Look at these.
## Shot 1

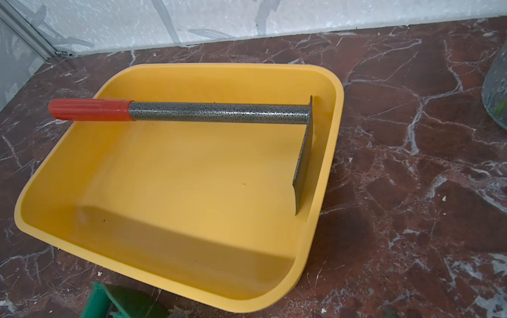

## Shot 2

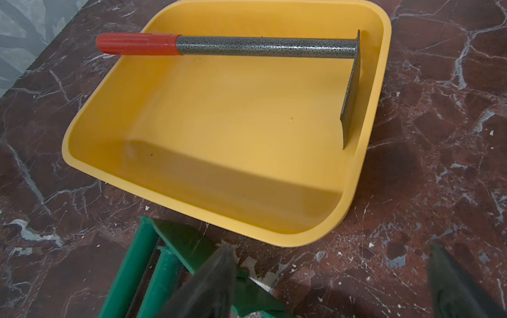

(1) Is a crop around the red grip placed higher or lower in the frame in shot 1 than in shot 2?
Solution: lower
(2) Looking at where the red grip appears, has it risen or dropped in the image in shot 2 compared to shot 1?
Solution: risen
